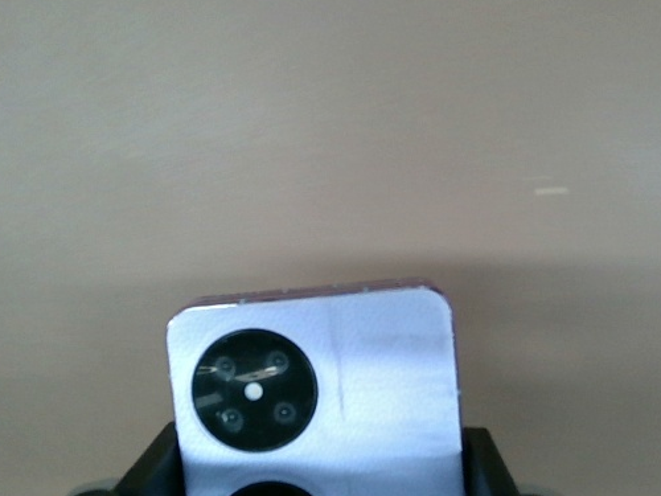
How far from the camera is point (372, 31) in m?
0.22

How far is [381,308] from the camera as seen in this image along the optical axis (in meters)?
0.13

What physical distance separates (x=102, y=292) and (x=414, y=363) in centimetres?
15.7

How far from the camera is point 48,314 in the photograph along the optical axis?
23.1 centimetres

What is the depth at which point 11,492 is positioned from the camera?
0.780 feet

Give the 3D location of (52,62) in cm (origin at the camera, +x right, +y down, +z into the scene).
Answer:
(-11.6, -7.7, 22.3)

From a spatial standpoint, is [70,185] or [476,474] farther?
[70,185]

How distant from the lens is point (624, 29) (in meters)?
0.22

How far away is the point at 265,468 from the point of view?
133 mm

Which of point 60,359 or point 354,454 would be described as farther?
point 60,359

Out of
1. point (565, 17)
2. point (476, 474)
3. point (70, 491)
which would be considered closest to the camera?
point (476, 474)

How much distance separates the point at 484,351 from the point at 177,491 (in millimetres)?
144

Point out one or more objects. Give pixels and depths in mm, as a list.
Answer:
- lavender phone [317,427]: 132 mm

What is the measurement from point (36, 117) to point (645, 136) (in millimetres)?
265

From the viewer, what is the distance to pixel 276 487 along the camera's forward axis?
13.3cm

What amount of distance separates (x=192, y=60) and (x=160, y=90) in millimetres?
19

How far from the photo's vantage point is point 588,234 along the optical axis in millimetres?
224

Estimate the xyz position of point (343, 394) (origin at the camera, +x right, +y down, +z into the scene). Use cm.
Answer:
(0.3, 3.8, 13.1)
